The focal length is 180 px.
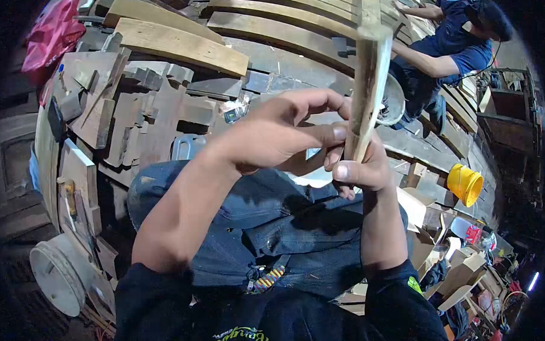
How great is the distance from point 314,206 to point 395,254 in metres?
0.210

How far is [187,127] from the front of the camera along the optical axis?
724 millimetres

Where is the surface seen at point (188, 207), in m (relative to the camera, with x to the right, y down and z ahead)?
(-0.090, 0.039, 0.181)

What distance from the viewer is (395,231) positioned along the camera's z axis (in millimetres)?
230

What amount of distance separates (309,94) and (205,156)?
0.396 feet

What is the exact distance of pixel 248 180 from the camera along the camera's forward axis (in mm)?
338

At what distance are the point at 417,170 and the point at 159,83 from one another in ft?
4.533

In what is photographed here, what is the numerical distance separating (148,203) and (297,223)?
0.984 feet

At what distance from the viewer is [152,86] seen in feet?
1.349

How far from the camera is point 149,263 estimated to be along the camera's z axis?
0.175 meters

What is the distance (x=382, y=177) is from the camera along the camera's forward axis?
17.8 cm

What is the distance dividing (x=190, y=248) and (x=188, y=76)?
0.668 meters

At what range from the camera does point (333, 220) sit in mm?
377

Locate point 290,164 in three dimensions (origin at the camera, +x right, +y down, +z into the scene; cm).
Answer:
(2.2, -0.7, 21.9)

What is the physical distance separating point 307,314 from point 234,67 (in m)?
0.963

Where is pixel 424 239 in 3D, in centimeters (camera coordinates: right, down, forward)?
(58.2, 25.8, 48.4)

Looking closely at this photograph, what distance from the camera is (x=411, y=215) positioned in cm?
54.0

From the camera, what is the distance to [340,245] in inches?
14.04
